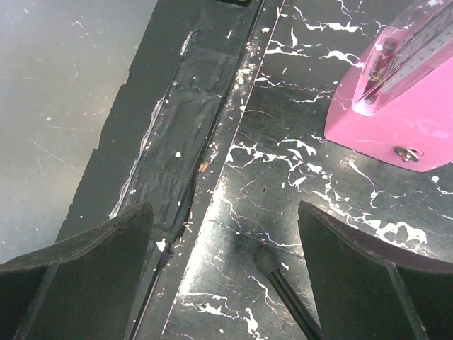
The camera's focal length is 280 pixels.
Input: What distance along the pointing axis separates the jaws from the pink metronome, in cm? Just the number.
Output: 7.7
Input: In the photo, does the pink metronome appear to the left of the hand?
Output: No.
